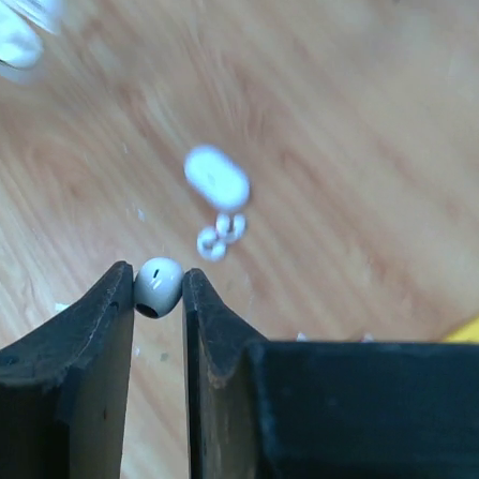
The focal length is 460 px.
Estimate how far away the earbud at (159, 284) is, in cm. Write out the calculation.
Physical size ≈ 1.8 cm
Edge pixels: (159, 257), (159, 317)
Apparent size = 317 - 257 = 60 px
Depth = focal length · physical size / apparent size = 460 · 1.8 / 60 = 13.8 cm
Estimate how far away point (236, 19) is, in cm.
48.1
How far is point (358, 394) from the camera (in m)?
0.032
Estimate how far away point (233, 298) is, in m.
0.423
